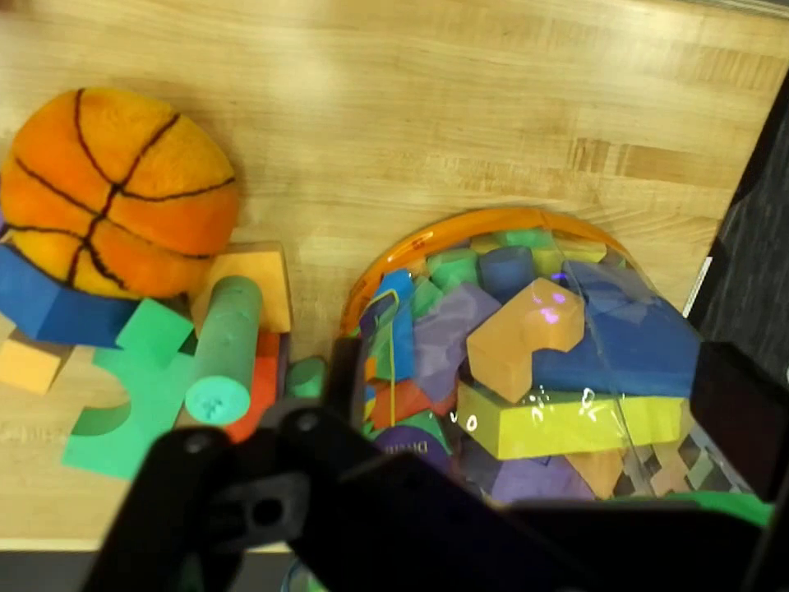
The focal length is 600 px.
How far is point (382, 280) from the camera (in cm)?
46.8
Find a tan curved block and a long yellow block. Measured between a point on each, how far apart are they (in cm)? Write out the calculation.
Tan curved block: at (538, 323), depth ≈ 40.1 cm
Long yellow block: at (560, 422), depth ≈ 41.6 cm
Gap across the image ≈ 7.1 cm
Depth gap = 41.6 - 40.1 = 1.5 cm
Straight-line distance = sqrt(gap across the image^2 + depth gap^2) = sqrt(7.1^2 + 1.5^2) = 7.3 cm
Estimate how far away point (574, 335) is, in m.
0.410
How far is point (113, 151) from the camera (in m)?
0.345
